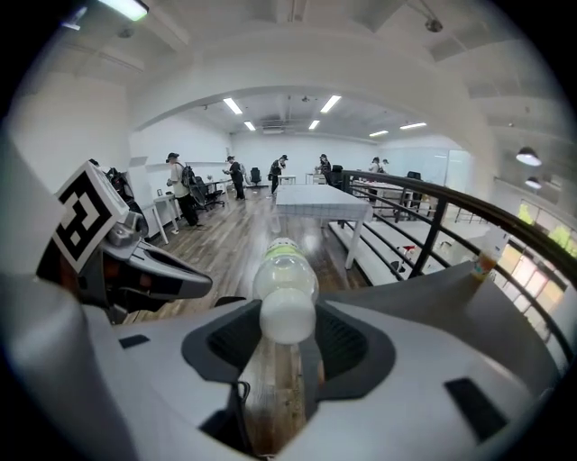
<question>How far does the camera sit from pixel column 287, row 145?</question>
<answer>About 5.63 meters.</answer>
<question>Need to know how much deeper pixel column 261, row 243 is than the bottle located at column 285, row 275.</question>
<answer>About 1.84 meters.</answer>
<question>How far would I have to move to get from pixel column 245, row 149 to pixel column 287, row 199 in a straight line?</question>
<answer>About 6.12 meters.</answer>
